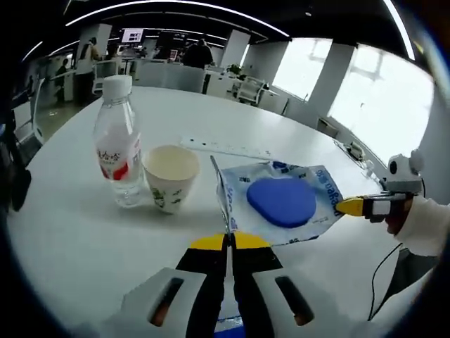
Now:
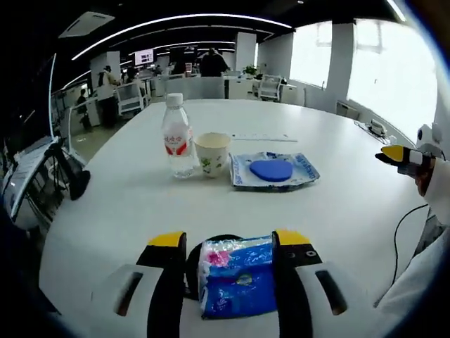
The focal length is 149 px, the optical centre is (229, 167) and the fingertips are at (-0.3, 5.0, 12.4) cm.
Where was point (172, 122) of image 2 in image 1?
[112, 125]
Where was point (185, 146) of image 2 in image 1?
[126, 168]
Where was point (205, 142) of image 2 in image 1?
[158, 166]
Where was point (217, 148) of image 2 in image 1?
[174, 180]
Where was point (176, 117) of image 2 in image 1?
[117, 116]
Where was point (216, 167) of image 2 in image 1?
[172, 203]
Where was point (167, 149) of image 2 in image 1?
[102, 169]
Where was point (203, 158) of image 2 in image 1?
[154, 188]
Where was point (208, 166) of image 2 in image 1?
[161, 200]
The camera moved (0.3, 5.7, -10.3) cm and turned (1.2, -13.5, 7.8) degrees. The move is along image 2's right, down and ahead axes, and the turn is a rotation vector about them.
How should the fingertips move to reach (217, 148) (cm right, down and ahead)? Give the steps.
In image 1: (174, 180)
Lens distortion: small
With the camera's turn undone = (174, 180) rotated by (-1.2, 13.5, -7.8) degrees = (213, 187)
Parallax in y = 187 − 148 = 39 px
Pixels from centre = 187 − 167 = 20 px
Depth = (focal length × move down − pixels from centre × move ahead) / parallax = (149 × 5.7 − 20 × (-10.3)) / 39 = (849.3 − (-206)) / 39 = 1055.3 / 39 = 27.1 cm
Right of the camera = (x − centre x) × depth / focal length = (217 − 229) × 27.1 / 149 = -2.2 cm
Down from the camera = (y − centre y) × depth / focal length = (148 − 167) × 27.1 / 149 = -3.5 cm
Offset = (right, down, depth) − fingertips = (-2.2, -3.5, 27.1) − (-0.3, 5.0, 12.4) = (-1.9, -8.5, 14.7) cm
Would the fingertips close on that exact spot? no
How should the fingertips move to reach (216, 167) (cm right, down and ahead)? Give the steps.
In image 1: (172, 203)
Lens distortion: small
With the camera's turn undone = (172, 203) rotated by (-1.2, 13.5, -7.8) degrees = (214, 209)
Parallax in y = 209 − 167 = 42 px
Pixels from centre = 209 − 167 = 42 px
Depth = (focal length × move down − pixels from centre × move ahead) / parallax = (149 × 5.7 − 42 × (-10.3)) / 42 = (849.3 − (-432.6)) / 42 = 1281.9 / 42 = 30.5 cm
Right of the camera = (x − centre x) × depth / focal length = (216 − 229) × 30.5 / 149 = -2.7 cm
Down from the camera = (y − centre y) × depth / focal length = (167 − 167) × 30.5 / 149 = 0.0 cm
Offset = (right, down, depth) − fingertips = (-2.7, 0.0, 30.5) − (-0.3, 5.0, 12.4) = (-2.4, -5.0, 18.1) cm
Would the fingertips close on that exact spot? no
